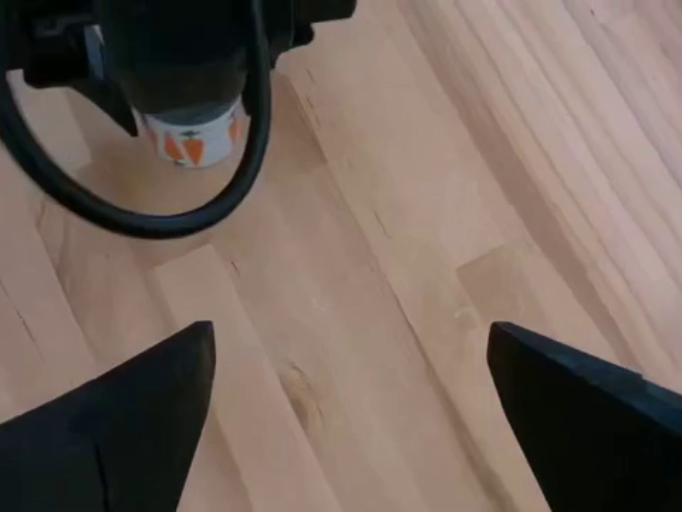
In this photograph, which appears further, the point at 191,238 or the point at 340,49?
the point at 340,49

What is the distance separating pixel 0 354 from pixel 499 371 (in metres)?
0.27

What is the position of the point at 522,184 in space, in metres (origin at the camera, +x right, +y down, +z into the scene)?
(0.134, -0.053, 0.350)

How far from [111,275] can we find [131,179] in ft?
0.21

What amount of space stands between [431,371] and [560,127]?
0.724 ft

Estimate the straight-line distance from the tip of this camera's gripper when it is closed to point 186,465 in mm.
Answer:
46

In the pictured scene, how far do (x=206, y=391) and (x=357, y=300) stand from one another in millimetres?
208

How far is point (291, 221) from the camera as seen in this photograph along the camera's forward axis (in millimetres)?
305

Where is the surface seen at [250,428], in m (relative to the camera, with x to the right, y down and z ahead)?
(-0.054, 0.103, 0.270)

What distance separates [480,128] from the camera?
1.160ft

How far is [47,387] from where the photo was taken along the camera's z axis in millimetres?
251

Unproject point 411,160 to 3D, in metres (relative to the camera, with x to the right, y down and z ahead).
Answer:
(0.050, -0.069, 0.334)

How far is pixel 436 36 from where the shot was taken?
36.5 centimetres

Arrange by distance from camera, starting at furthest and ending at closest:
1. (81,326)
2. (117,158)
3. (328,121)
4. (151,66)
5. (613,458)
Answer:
(328,121), (117,158), (81,326), (151,66), (613,458)

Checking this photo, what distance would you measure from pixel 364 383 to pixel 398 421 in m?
0.03

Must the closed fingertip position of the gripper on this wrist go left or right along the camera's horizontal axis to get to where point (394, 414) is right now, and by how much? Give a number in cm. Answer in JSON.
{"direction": "right", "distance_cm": 2.9}

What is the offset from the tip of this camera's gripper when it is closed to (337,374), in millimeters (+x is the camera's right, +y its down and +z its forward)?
(-7, 55, 179)

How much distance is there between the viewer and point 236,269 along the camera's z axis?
11.39 inches

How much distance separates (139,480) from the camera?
2.67 inches

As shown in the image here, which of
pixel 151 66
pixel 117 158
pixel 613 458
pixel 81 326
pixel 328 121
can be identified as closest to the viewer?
pixel 613 458

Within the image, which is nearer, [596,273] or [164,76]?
[164,76]

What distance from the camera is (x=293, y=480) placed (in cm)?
26.8

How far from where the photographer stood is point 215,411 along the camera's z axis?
26.7 cm

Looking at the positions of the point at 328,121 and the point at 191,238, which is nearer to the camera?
the point at 191,238

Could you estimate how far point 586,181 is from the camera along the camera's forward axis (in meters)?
0.36

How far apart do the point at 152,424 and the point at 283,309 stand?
8.61 inches

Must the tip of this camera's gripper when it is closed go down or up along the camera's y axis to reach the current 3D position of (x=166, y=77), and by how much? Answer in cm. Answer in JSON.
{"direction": "up", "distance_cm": 8.3}
